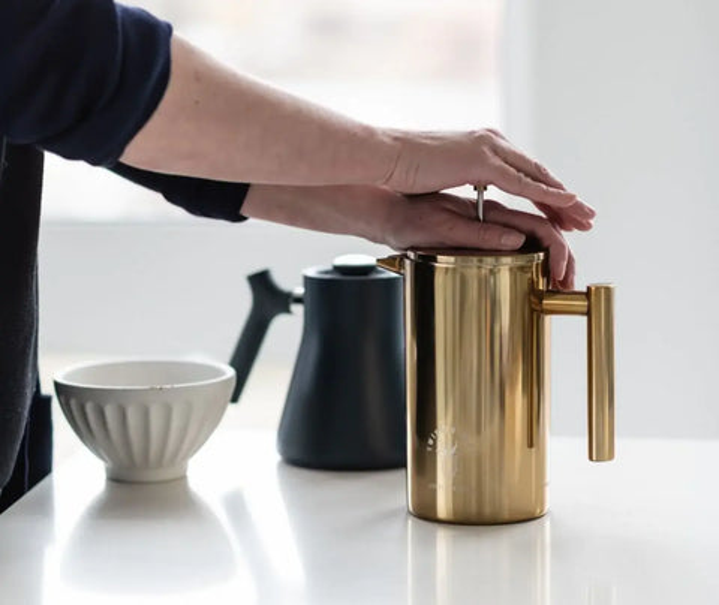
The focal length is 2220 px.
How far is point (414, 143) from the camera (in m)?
1.711
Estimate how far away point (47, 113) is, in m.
1.532
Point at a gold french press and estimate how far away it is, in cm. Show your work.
Location: (492, 379)
Edge pixels: (483, 523), (498, 253)
Size in pixels = √((498 - 483)² + (523 - 253)²) = 270 px
Physical size ≈ 20.8 cm
Depth = focal length · physical size / size in pixels = 2220 · 20.8 / 270 = 171.0 cm
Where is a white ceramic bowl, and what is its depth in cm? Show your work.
Location: (144, 412)
Edge pixels: (65, 415), (226, 406)
Size in pixels = √((226 - 65)² + (415 - 406)²) = 161 px
Physical size ≈ 13.4 cm
Depth = focal length · physical size / size in pixels = 2220 · 13.4 / 161 = 184.8 cm
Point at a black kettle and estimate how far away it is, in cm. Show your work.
Location: (337, 366)
Edge pixels: (324, 267), (351, 469)
Size in pixels = √((351 - 324)² + (469 - 267)²) = 204 px
Physical size ≈ 17.3 cm
Depth = focal length · physical size / size in pixels = 2220 · 17.3 / 204 = 188.3 cm
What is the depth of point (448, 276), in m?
1.695
